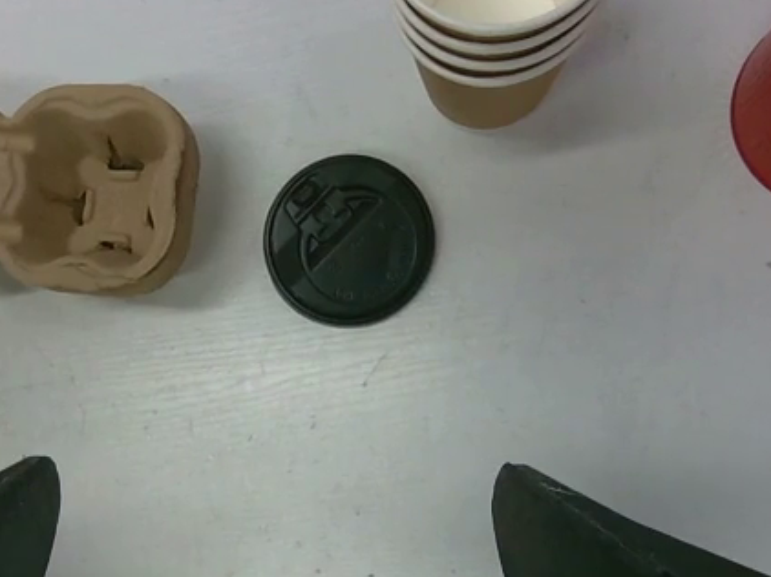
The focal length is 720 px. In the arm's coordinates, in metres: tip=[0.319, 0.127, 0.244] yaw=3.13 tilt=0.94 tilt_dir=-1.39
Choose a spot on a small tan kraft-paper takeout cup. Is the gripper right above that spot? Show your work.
Small tan kraft-paper takeout cup: pixel (501, 33)
Going straight down, the gripper lands at: (390, 441)
Gap right in the image ≈ 0.052 m
Gap up in the image ≈ 0.150 m
Image right, in the arm's axes = (cos(yaw), sin(yaw)) = (cos(3.13), sin(3.13)) = (-1.000, 0.012)
Image up, in the arm's axes = (-sin(yaw), cos(yaw)) = (-0.012, -1.000)
Move = gap right × image right + gap up × image up = 0.052 × (-1.000, 0.012) + 0.150 × (-0.012, -1.000) = (-0.054, -0.149) m
New position = tip + move = (0.319, 0.127) + (-0.054, -0.149) = (0.265, -0.022) m
Distance to move = √((-0.054)² + (-0.149)²) = 0.158 m
Lined up (within 0.02 m)? 0.158 ≥ 0.02, so no
